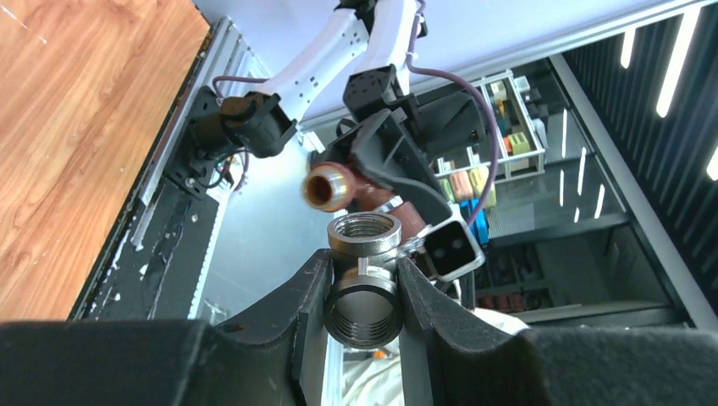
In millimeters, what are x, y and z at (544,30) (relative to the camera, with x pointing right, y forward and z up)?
(360, 729, 357)

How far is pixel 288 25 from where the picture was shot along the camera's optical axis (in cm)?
74.7

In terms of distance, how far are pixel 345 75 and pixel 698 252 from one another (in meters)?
3.88

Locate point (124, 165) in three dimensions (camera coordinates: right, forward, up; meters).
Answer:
(-0.289, 0.433, 0.049)

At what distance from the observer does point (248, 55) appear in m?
0.77

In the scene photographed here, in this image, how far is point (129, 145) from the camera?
44.8 centimetres

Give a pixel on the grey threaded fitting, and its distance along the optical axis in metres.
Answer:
(364,255), 0.121 metres

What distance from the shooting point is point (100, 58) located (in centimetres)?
43.6

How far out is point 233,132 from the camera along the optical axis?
19.88 inches

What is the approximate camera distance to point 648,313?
339.6 cm

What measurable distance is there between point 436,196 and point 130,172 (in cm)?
37.7

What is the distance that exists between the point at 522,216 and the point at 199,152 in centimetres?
430.0

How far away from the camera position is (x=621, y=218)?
3802 mm

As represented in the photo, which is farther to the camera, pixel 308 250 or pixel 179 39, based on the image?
pixel 308 250

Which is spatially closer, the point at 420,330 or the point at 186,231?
the point at 420,330

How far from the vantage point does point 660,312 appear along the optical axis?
3.36 meters

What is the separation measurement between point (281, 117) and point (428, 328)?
489mm

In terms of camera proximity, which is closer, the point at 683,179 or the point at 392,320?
the point at 392,320
